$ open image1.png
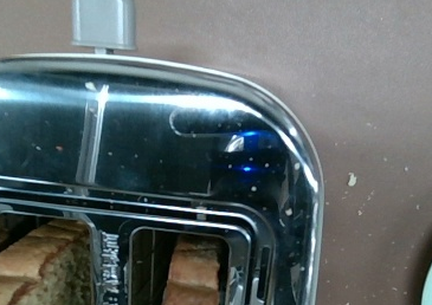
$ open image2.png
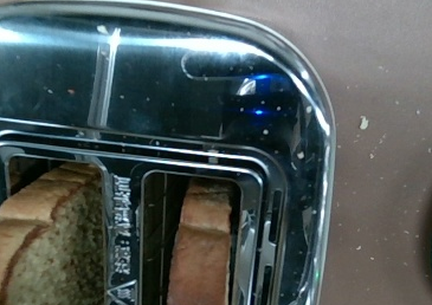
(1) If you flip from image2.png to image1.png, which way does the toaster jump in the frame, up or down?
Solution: Down.
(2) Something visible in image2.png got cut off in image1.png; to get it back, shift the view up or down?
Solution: Down.
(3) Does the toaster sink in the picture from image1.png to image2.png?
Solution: No.
